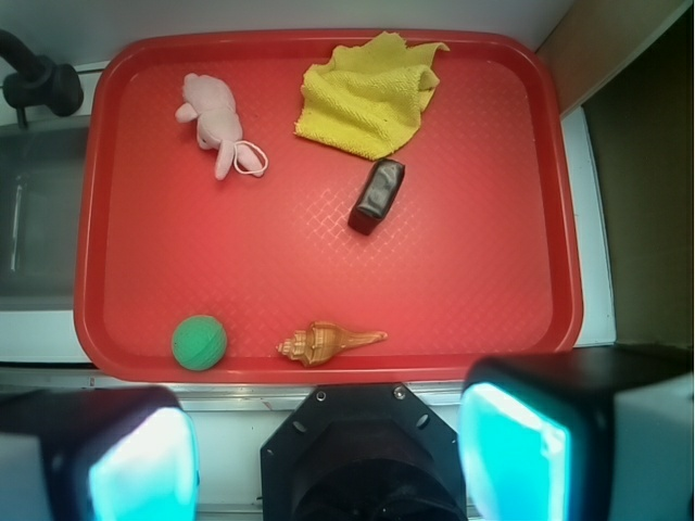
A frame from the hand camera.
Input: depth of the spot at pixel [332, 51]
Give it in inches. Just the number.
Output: 12.4
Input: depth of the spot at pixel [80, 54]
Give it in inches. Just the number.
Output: 12.4
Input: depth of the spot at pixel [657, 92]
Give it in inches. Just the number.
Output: 9.5
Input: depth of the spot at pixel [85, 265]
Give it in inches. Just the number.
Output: 11.0
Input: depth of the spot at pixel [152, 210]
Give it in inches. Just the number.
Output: 11.8
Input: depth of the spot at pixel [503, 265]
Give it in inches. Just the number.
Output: 11.7
